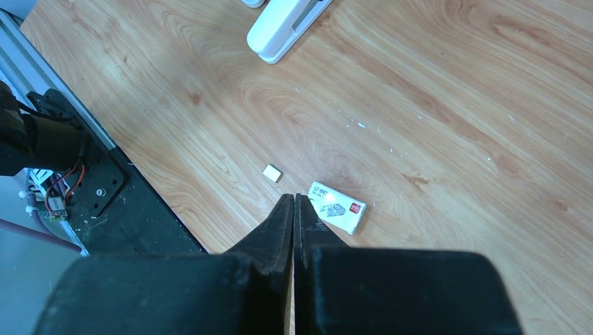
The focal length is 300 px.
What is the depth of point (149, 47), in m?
0.389
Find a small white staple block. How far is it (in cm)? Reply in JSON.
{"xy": [273, 172], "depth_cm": 31.4}
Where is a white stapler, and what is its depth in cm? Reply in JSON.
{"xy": [287, 17], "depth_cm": 28.8}
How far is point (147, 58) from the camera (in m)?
0.388
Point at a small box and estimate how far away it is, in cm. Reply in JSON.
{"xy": [338, 209], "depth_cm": 27.6}
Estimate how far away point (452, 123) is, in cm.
27.3
